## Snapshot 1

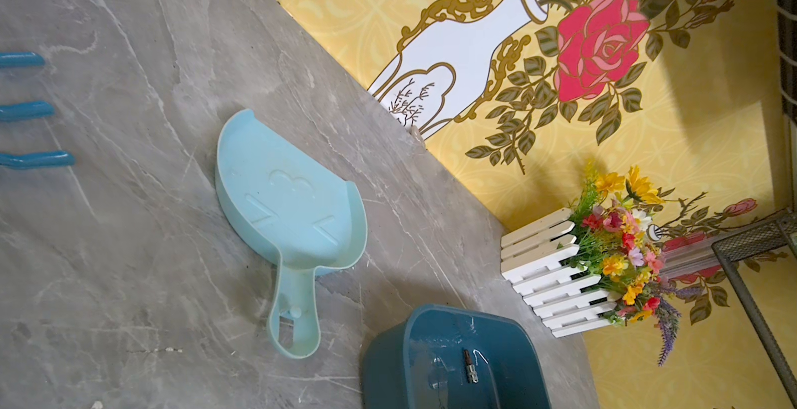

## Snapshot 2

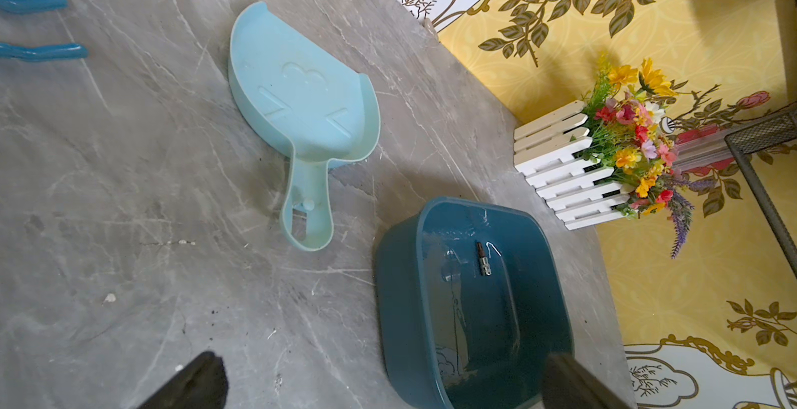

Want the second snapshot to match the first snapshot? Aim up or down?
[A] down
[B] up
[B]
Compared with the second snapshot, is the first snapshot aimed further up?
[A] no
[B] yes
[B]
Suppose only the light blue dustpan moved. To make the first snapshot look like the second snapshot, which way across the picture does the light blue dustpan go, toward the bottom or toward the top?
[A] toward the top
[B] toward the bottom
[A]
